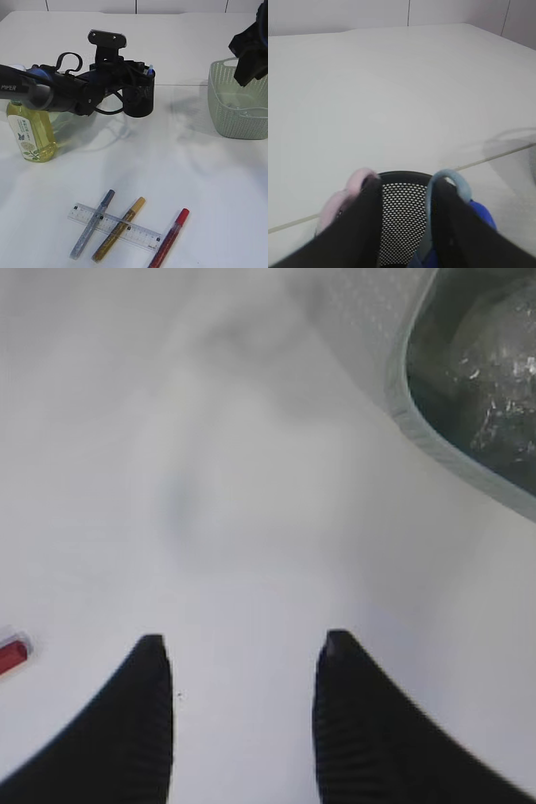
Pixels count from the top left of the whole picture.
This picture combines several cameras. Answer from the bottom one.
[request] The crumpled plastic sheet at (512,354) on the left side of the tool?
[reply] No.
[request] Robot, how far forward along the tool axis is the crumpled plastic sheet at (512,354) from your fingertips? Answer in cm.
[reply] 19.6 cm.
